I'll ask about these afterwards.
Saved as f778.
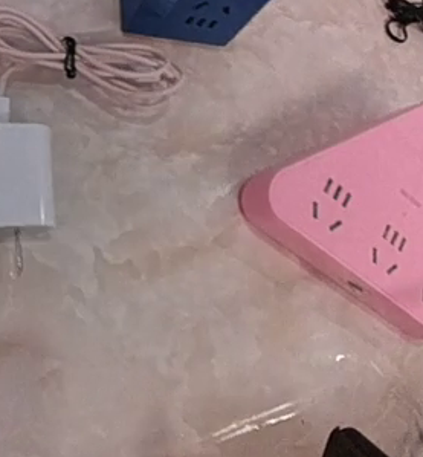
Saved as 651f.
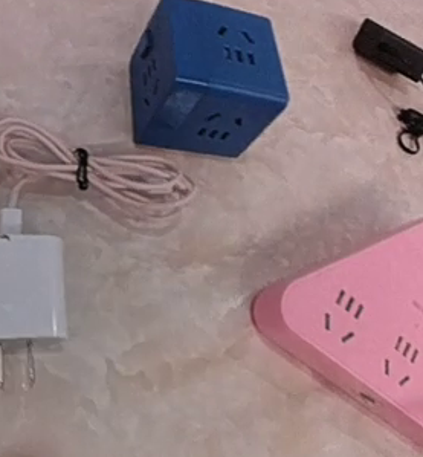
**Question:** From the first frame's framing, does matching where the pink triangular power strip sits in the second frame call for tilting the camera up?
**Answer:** yes

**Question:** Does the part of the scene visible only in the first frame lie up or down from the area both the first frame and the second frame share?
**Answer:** down

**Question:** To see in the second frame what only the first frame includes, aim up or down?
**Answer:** down

